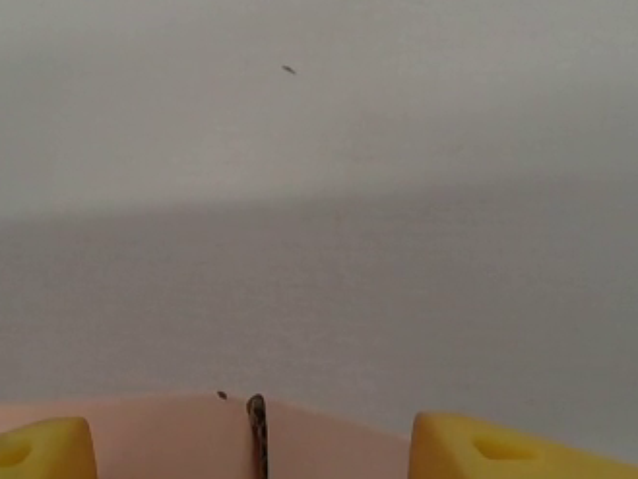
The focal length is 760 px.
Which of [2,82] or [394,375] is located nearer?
[394,375]

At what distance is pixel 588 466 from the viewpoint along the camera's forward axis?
3.20 inches

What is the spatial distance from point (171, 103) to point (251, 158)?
0.116ft

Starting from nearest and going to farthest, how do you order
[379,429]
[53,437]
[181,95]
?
[53,437]
[379,429]
[181,95]

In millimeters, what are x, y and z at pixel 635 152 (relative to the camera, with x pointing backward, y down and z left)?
(-194, -22, -78)

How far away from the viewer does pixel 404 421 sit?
19.2 centimetres

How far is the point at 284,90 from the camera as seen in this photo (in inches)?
8.90

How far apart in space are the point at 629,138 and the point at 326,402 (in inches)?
3.96

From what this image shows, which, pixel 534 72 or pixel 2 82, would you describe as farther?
pixel 2 82

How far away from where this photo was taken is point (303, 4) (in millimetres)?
232

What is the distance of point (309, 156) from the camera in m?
0.218

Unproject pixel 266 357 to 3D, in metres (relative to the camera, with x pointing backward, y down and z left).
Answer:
(-0.206, 0.031, 0.014)

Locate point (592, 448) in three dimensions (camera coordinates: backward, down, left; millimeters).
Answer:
(-180, 46, -60)

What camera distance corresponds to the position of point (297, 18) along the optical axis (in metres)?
0.231

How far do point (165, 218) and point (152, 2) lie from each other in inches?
3.10

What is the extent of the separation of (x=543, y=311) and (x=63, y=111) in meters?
0.163

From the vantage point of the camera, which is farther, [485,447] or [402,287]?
[402,287]

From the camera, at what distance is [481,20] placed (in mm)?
214

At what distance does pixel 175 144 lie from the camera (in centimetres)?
23.2

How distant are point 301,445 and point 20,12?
18.6 centimetres

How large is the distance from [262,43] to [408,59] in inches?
1.83

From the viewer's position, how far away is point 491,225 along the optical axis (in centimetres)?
19.9

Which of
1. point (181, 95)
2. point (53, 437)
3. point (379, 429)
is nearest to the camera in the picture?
point (53, 437)
